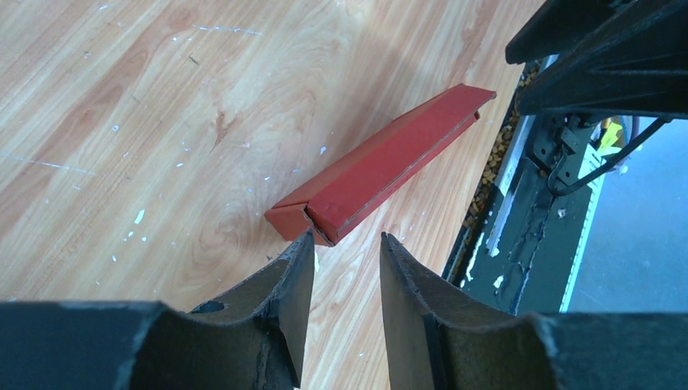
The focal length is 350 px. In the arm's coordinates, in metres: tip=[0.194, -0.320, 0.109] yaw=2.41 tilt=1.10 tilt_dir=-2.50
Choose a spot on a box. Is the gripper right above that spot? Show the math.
Box: pixel (337, 198)
Spot straight below the gripper: (339, 240)
Offset right in the picture ≈ -0.001 m
Offset up in the picture ≈ 0.019 m
Picture right, in the arm's axes = (cos(yaw), sin(yaw)) = (cos(2.41), sin(2.41)) = (-0.744, 0.668)
Picture up, in the arm's axes = (-sin(yaw), cos(yaw)) = (-0.668, -0.744)
Move = offset right · picture right + offset up · picture up = -0.001 · (-0.744, 0.668) + 0.019 · (-0.668, -0.744) = (-0.012, -0.015) m
Target = tip + move = (0.194, -0.320) + (-0.012, -0.015) = (0.182, -0.335) m
Distance to move = √((-0.012)² + (-0.015)²) = 0.019 m
Lined up (within 0.02 m)? 0.019 < 0.02, so yes
